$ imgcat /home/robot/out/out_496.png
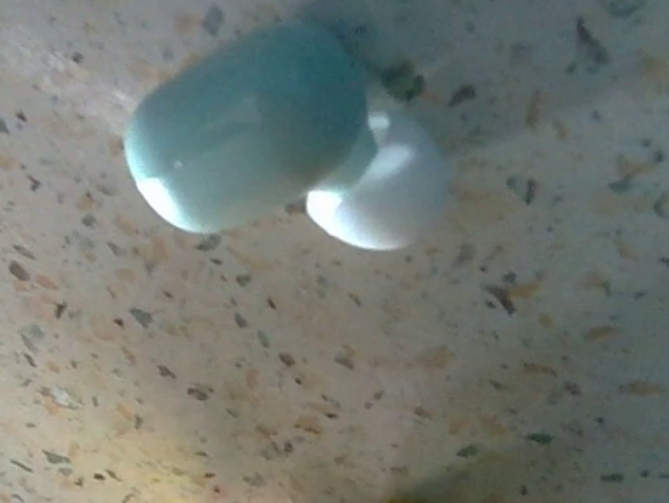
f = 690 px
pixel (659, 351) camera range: 7 cm
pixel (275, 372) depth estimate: 8 cm
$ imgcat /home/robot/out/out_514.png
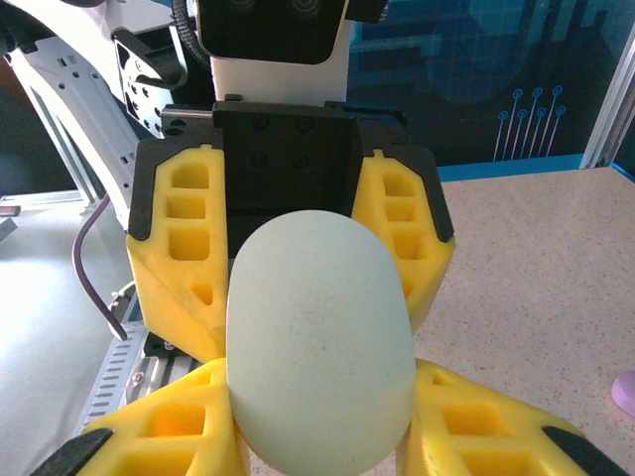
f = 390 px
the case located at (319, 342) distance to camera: 8 cm
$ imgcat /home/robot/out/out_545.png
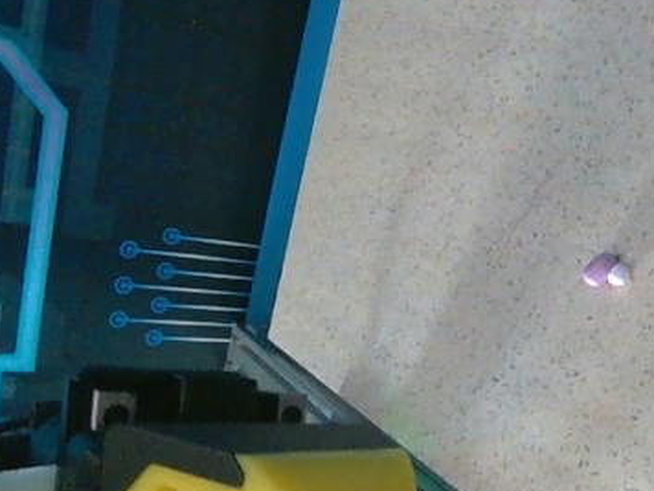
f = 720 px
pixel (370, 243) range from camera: 61 cm
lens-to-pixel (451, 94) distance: 55 cm
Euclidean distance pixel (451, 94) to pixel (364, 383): 24 cm
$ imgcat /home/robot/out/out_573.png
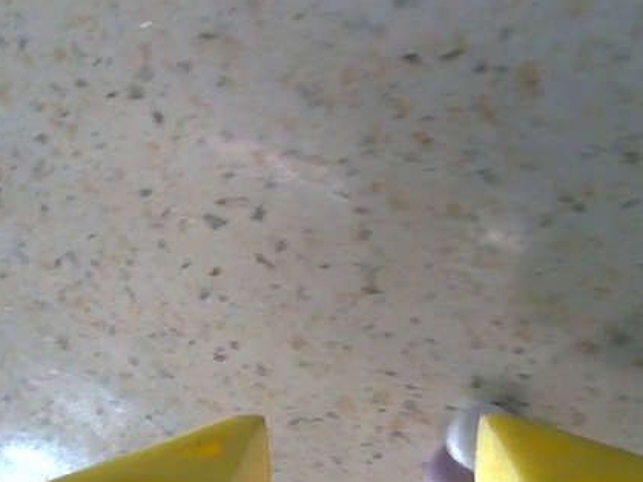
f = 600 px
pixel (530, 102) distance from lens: 8 cm
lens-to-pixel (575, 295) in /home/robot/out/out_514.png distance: 50 cm
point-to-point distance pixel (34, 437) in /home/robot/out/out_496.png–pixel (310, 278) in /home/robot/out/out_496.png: 5 cm
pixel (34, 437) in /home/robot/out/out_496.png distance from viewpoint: 10 cm
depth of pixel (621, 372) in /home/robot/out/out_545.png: 39 cm
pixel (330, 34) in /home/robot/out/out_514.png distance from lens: 12 cm
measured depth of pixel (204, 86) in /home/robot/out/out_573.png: 10 cm
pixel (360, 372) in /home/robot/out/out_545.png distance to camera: 60 cm
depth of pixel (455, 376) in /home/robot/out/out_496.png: 8 cm
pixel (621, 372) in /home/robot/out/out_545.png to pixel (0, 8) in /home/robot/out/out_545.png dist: 57 cm
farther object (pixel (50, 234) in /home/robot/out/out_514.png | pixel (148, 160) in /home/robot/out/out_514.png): pixel (50, 234) in /home/robot/out/out_514.png
